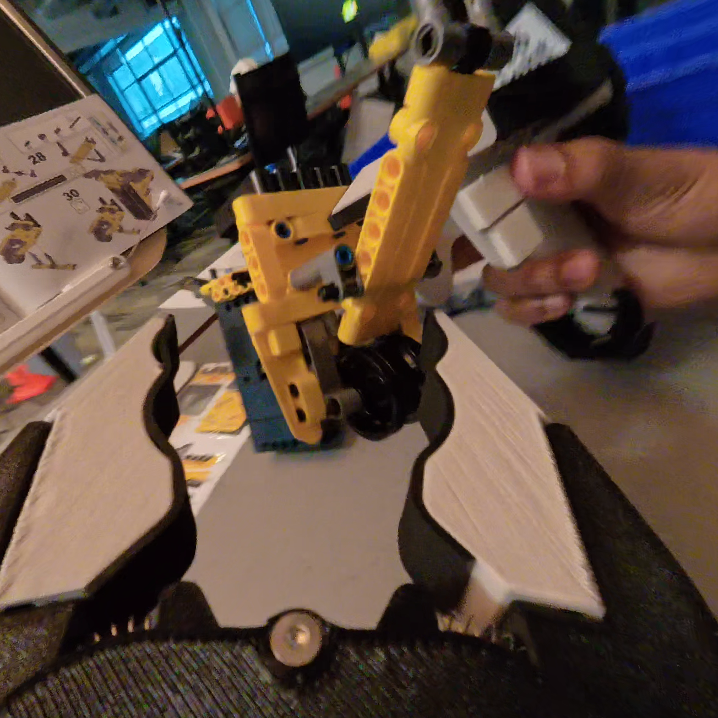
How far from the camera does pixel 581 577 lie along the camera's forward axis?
0.067 meters

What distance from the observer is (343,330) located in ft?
0.446

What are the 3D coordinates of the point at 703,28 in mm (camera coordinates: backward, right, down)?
(-429, 296, -289)

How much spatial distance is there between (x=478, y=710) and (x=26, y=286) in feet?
1.243

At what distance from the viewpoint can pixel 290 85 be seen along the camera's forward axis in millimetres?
2038

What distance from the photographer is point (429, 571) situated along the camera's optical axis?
74mm

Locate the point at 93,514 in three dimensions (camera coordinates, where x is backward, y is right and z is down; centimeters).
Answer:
(-6.6, -4.3, 2.5)

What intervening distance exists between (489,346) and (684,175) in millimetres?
154

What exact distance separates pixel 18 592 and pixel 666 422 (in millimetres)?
263

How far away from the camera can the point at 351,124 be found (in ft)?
10.273

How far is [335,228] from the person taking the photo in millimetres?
153

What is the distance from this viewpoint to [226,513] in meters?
0.281

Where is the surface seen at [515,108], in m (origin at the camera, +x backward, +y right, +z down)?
(-0.164, 0.053, -0.088)

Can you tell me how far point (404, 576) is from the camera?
0.214 meters

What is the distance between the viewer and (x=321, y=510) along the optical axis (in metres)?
0.260

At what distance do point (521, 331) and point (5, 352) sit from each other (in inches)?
14.31

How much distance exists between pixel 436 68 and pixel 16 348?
337 mm

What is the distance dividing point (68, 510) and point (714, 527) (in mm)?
227
